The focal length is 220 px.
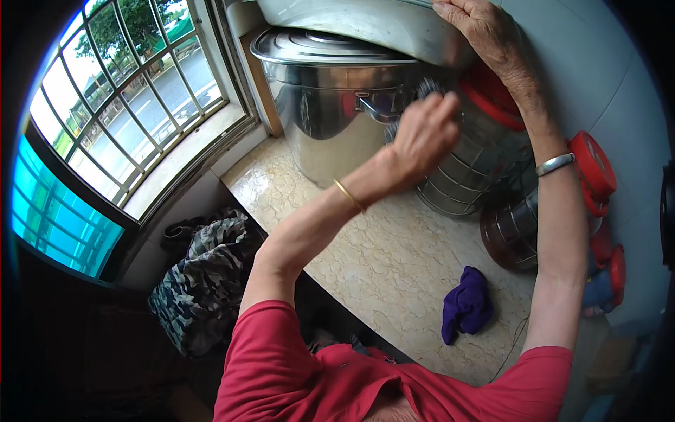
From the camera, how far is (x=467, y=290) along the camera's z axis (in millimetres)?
436

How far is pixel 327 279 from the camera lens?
1.674 ft

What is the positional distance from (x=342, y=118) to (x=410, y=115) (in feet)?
0.814

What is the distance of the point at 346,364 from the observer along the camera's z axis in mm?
250

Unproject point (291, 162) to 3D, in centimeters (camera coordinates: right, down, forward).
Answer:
(-17.1, -16.4, 65.2)

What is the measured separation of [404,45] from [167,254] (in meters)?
0.859

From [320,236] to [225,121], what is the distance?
700mm

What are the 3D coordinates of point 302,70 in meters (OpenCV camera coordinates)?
(-0.082, -0.269, 0.333)

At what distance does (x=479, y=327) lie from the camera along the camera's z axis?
1.301ft

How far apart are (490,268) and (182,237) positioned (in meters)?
0.940

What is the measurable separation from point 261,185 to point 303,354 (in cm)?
52.7

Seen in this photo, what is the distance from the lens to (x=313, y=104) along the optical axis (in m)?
0.403

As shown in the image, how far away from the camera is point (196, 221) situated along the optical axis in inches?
23.84

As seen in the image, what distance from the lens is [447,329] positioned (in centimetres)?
43.2

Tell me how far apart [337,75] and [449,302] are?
54.7 cm

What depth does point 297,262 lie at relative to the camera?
0.856 ft

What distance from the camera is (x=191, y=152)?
616 millimetres

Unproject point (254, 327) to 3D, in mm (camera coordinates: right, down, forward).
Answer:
(-95, 116, 188)
